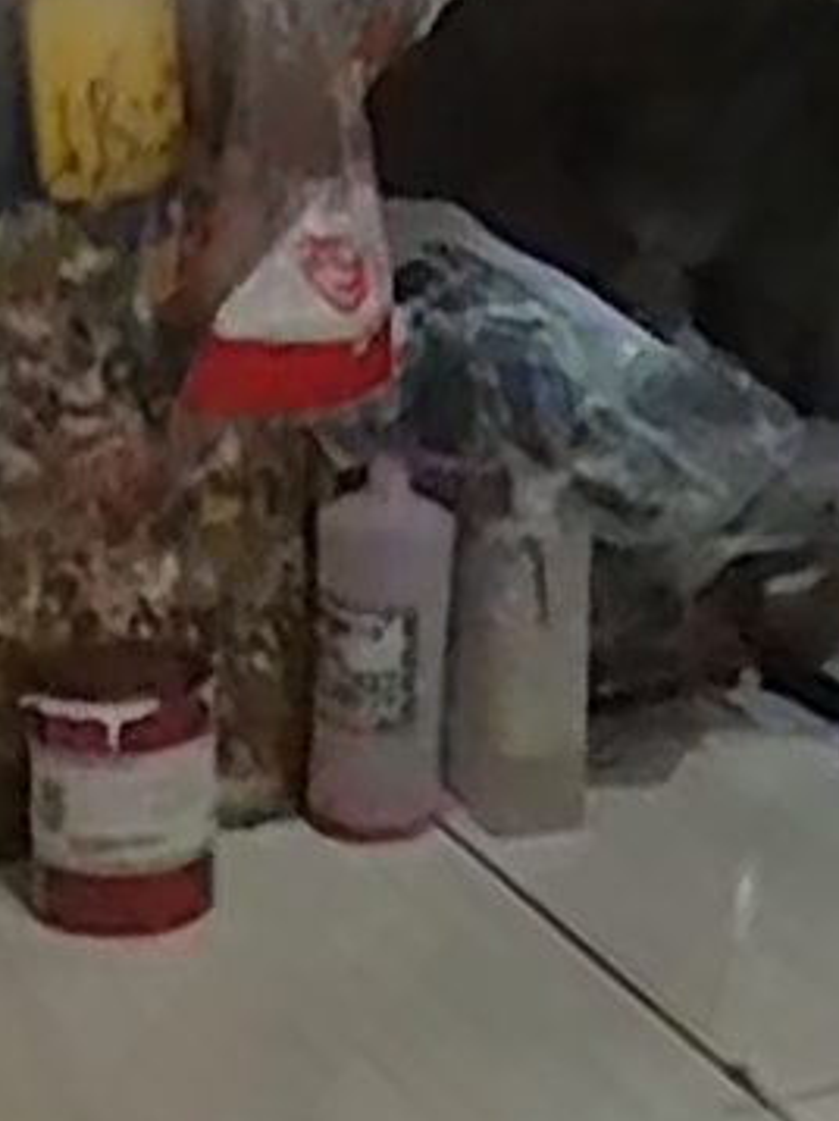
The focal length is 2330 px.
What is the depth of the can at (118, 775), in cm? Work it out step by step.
Edge pixels: (118, 648), (118, 937)
Physical size ≈ 16.7 cm
Apparent size = 937 − 648 = 289 px
Distance = focal length × physical size ÷ apparent size = 2330 × 16.7 ÷ 289 = 134.6 cm
